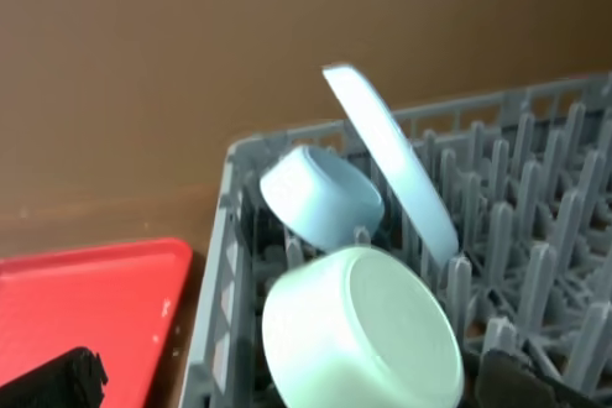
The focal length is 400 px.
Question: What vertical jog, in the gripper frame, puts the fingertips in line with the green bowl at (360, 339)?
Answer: Move the gripper 5.3 centimeters down.

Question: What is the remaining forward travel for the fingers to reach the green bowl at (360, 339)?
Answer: Roughly 7.1 centimeters ahead of the tips.

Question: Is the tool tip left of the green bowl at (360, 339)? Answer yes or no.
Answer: Yes.

